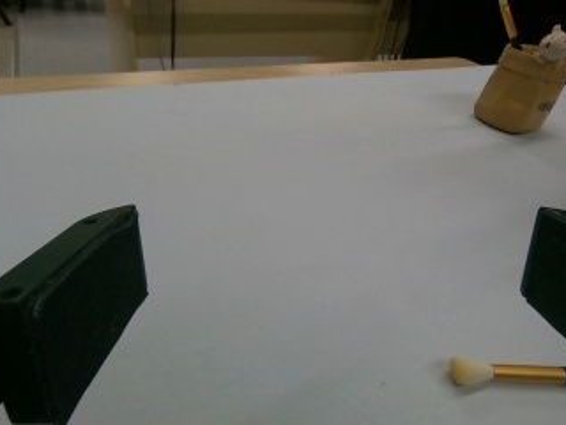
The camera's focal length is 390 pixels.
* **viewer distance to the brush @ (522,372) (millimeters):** 167
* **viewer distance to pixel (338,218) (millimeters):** 252
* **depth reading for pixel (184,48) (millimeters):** 1477
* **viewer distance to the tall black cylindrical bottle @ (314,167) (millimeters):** no tall black cylindrical bottle in view
